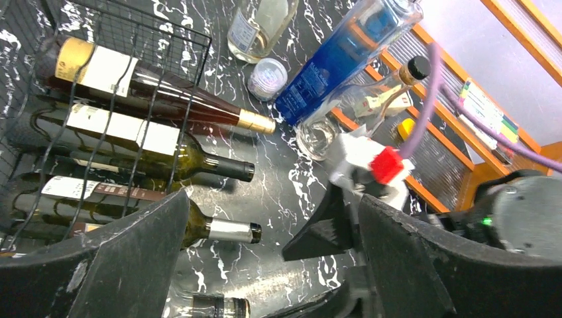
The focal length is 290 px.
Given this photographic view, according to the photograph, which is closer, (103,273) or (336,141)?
(103,273)

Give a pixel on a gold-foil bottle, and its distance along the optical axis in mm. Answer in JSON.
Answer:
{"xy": [199, 109], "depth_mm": 420}

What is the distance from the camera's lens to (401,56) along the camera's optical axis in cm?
49.7

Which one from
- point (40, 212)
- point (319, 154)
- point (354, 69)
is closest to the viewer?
point (40, 212)

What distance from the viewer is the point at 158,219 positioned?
0.113 meters

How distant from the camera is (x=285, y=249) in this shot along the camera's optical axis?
322mm

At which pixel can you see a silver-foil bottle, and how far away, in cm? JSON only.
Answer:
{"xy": [229, 230], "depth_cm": 37.8}

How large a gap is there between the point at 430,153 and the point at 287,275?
1.516ft

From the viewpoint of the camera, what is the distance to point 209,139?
476 millimetres

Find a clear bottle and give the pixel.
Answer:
(219, 307)

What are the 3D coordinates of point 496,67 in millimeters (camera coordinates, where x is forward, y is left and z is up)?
(713, -555, 237)

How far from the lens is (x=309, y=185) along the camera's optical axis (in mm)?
527

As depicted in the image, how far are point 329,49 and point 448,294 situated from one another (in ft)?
1.223

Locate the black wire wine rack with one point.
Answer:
[166, 33]

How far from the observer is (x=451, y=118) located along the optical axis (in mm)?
492

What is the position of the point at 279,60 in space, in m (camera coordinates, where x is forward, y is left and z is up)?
(0.584, -0.007, 0.206)

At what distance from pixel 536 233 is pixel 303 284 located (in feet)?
1.201

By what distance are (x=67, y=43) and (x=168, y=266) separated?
36.6 centimetres

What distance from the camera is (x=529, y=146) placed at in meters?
0.569

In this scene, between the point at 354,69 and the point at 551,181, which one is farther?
the point at 354,69

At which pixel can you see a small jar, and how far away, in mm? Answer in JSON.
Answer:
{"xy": [267, 78], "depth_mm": 496}

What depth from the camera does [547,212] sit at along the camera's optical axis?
0.158 m

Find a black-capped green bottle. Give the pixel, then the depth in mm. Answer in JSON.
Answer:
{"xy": [199, 163], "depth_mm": 393}
